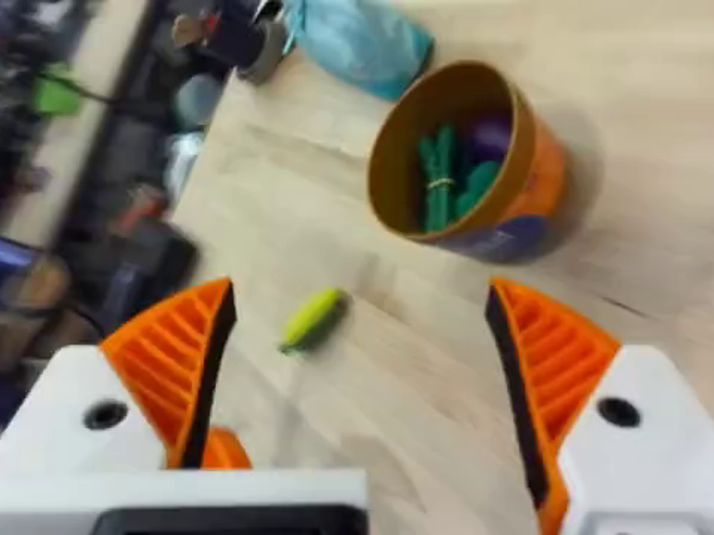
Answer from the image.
How far away from the viewer does the vegetable at (310, 315) sit?
570 millimetres
What's the depth to the bucket at (469, 156)?
448 millimetres
What's nearer the camera in this picture, the surface at (397, 27) or the surface at (76, 187)?
the surface at (397, 27)
From this vantage point, how far off is the surface at (208, 37)?
791 millimetres
In three-dimensional space, how far apart are the surface at (189, 303) and the bucket at (469, 156)?
334 millimetres
In this picture, how far from the camera is the surface at (36, 513)?
96 millimetres
I'd like the distance from the camera to the surface at (307, 384).
590 millimetres
Looking at this photo, is the surface at (42, 436) farther from the camera than the surface at (189, 303)? True or false?
false
